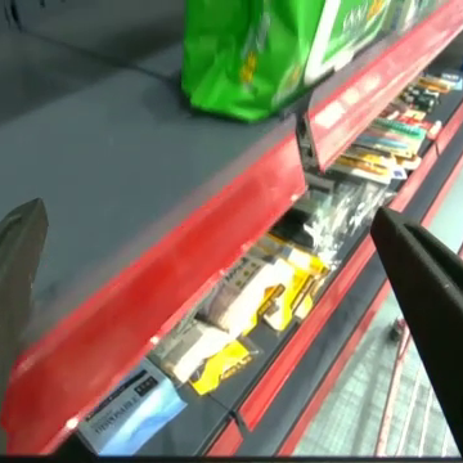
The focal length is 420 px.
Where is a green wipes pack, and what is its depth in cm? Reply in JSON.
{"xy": [265, 45], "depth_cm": 22.9}
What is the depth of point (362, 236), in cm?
75.9
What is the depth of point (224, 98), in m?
0.256
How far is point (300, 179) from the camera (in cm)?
27.3
